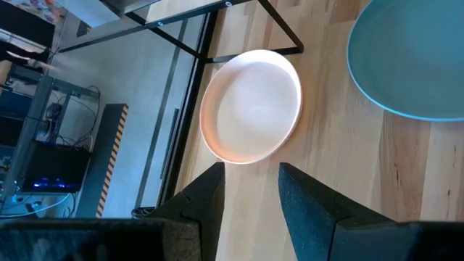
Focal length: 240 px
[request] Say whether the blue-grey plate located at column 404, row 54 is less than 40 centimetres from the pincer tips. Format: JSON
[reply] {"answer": true}
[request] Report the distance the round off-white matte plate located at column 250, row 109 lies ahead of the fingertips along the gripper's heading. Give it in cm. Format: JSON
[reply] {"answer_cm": 28.3}
